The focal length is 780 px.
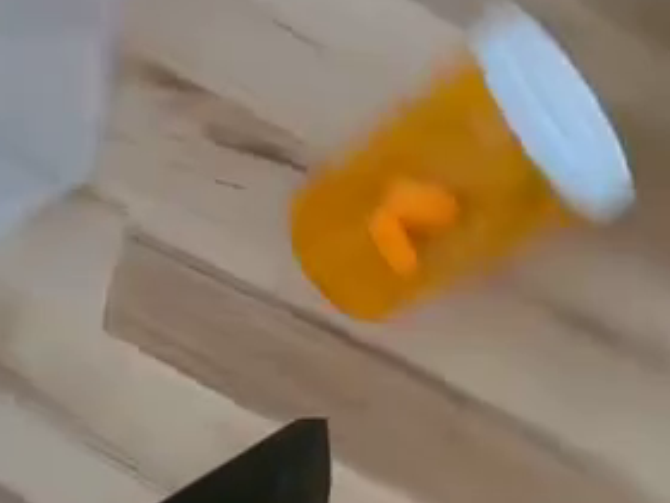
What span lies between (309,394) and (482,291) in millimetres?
66

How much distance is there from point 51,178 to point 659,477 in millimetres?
199

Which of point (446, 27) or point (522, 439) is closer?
point (446, 27)

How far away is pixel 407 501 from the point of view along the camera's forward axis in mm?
235

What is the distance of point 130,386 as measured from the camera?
0.266 meters

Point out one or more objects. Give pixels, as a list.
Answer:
- round white cap [553, 111]

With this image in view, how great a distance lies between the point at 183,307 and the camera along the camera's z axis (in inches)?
9.71

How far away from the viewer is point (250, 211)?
227 mm

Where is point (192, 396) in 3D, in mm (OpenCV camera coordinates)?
(-45, 47, 256)

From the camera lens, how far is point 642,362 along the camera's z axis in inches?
7.52

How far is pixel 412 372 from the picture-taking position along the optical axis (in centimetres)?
22.0

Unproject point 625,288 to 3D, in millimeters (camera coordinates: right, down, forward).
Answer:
(73, 9, 187)

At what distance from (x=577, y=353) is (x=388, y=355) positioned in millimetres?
54

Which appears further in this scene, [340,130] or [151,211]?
[151,211]

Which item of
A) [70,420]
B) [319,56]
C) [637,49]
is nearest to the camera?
[637,49]

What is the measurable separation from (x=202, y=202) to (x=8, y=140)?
0.066 metres

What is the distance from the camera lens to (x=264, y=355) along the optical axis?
240 millimetres

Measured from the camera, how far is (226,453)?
0.258m
